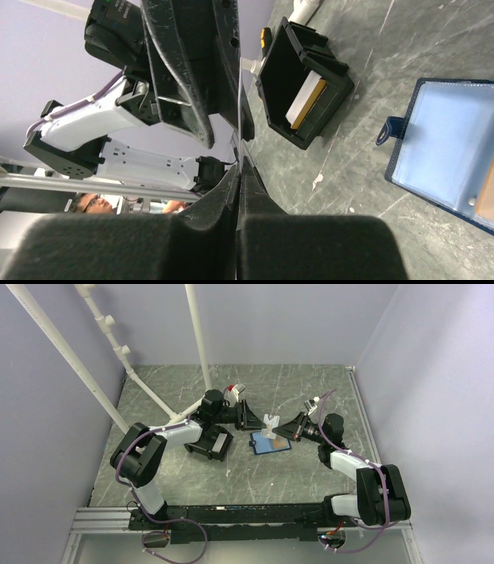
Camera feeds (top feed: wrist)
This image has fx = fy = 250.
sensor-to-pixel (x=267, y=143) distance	597 mm
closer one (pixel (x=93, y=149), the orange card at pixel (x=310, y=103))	the orange card at pixel (x=310, y=103)
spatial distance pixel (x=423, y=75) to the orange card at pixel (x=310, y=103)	132 mm
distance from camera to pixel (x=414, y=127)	227 mm
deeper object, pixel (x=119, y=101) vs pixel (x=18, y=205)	pixel (x=18, y=205)
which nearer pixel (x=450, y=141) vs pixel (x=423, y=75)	pixel (x=450, y=141)
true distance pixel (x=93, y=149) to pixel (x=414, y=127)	502 mm
